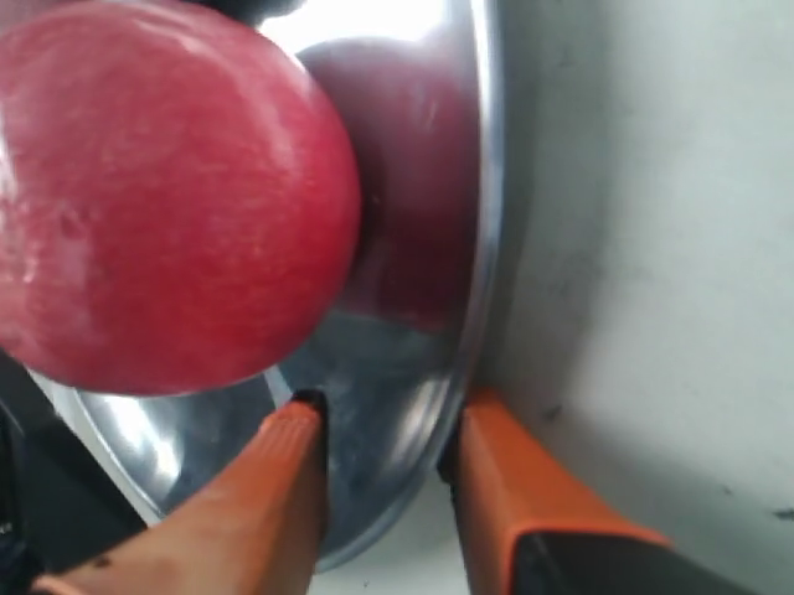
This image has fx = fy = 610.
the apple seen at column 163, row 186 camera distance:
9.8 cm
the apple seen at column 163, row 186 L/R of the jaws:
Left
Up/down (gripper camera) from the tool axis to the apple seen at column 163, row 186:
Up
